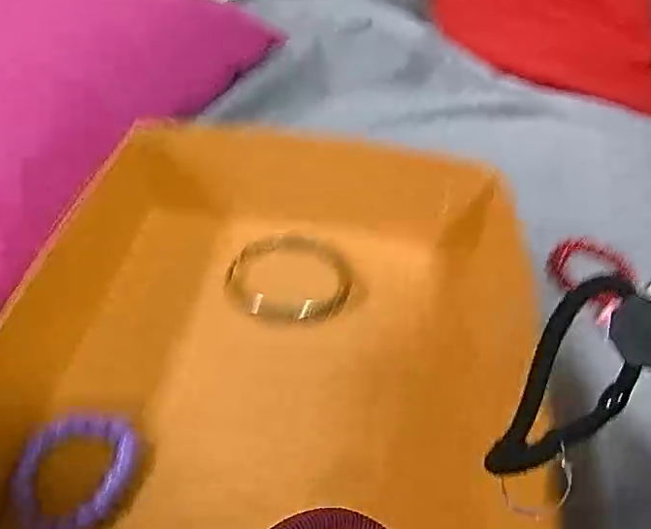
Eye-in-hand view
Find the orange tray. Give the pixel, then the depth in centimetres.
49,372, 24.1 cm
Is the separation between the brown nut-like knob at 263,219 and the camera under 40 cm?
not visible
